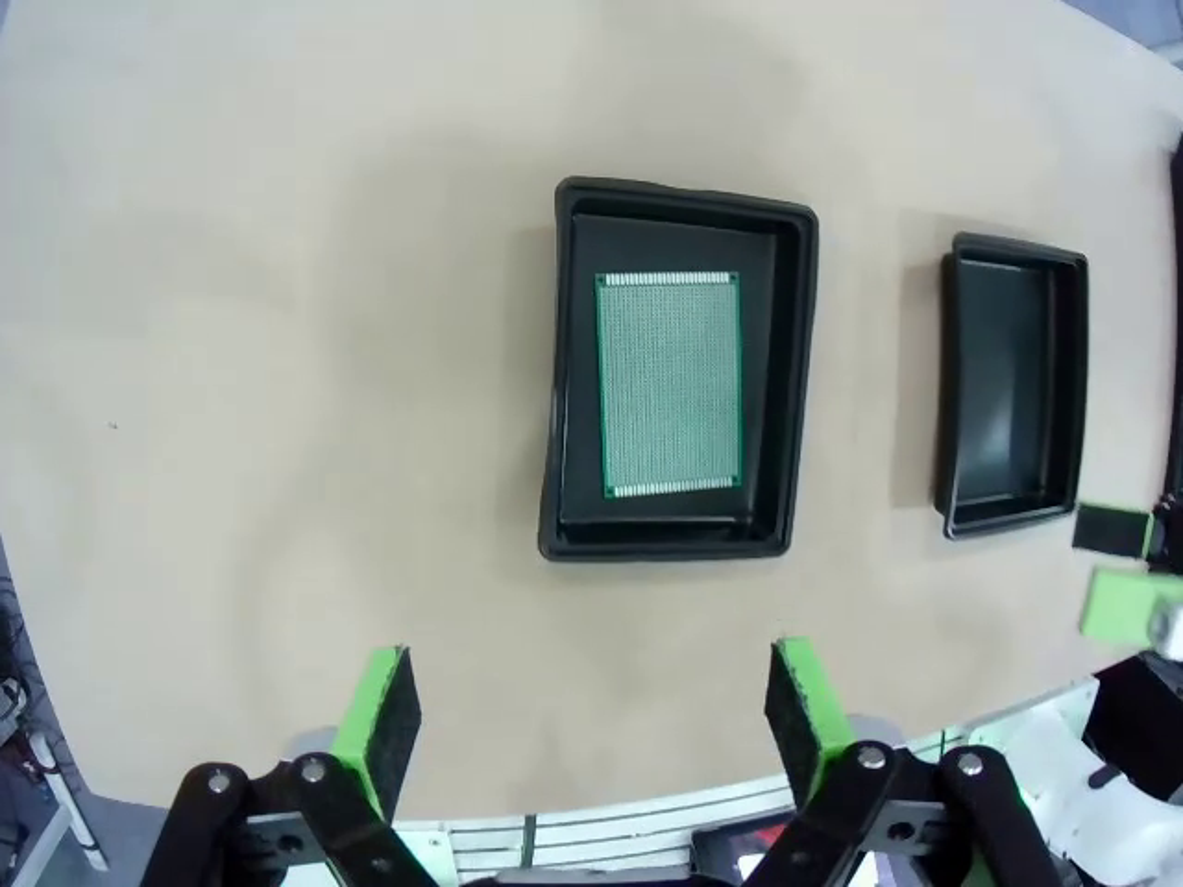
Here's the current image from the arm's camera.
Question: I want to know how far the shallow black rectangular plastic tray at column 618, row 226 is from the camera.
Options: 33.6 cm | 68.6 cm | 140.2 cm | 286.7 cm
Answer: 33.6 cm

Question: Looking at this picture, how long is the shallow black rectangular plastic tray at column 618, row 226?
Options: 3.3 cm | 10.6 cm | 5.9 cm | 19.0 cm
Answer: 19.0 cm

